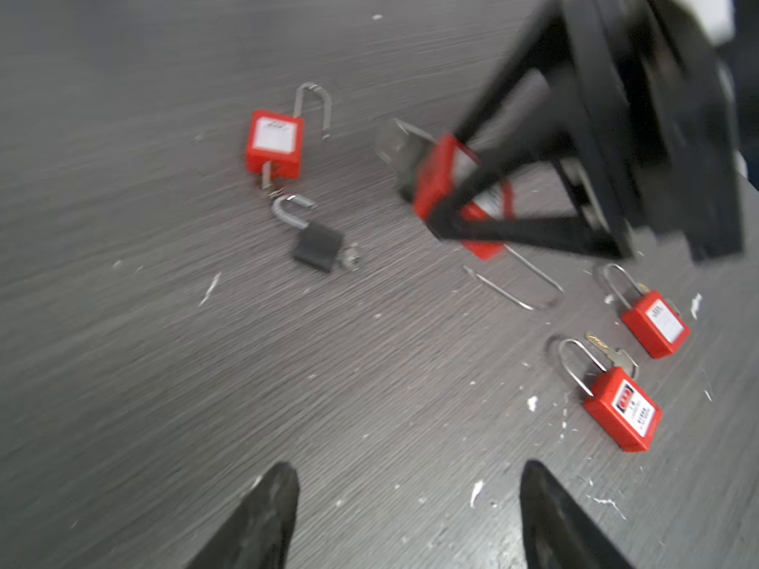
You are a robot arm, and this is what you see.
Horizontal move in the image needed to bring the long-shackled padlock near (651, 319) to the red padlock near (276, 132): left.
In this shot, the vertical image direction of the red padlock near (276, 132) with respect to the long-shackled padlock near (651, 319) is up.
